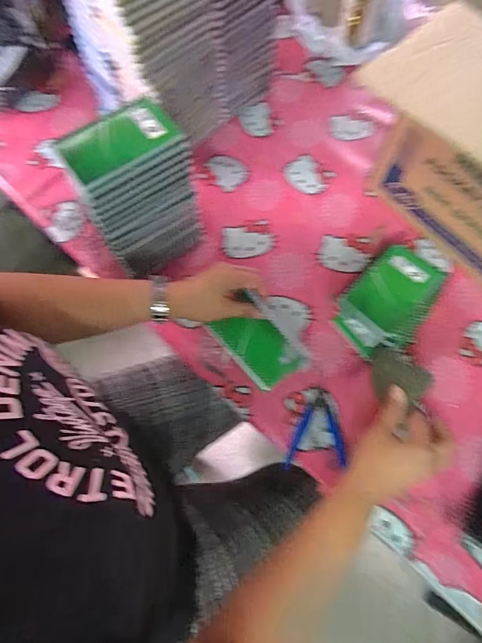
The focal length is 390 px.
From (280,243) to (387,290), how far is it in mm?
188

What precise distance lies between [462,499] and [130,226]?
0.56 meters

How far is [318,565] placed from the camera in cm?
37.8

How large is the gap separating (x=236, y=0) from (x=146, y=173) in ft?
1.15

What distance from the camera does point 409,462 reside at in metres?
0.42

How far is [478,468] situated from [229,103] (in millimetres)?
705

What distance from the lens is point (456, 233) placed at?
592mm

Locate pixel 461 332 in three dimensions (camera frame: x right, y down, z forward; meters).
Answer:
(0.330, 0.017, 0.586)

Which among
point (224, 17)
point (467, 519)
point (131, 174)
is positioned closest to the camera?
point (131, 174)

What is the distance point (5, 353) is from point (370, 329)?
18.02 inches

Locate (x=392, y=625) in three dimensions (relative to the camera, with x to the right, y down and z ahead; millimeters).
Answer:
(404, 810, 1043)

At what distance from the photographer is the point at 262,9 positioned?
643mm

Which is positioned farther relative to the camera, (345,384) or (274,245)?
(274,245)

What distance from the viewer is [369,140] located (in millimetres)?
717

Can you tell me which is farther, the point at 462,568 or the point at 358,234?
the point at 358,234

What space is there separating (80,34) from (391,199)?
0.56 m

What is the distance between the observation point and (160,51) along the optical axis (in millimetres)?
539

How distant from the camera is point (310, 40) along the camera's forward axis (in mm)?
790

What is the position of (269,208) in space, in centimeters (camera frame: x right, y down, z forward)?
(4.9, -19.3, 66.9)

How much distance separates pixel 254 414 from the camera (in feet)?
1.78

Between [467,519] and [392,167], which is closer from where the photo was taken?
[467,519]

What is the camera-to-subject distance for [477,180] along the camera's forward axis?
0.50 m

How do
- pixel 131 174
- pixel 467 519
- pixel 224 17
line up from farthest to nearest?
pixel 224 17
pixel 467 519
pixel 131 174
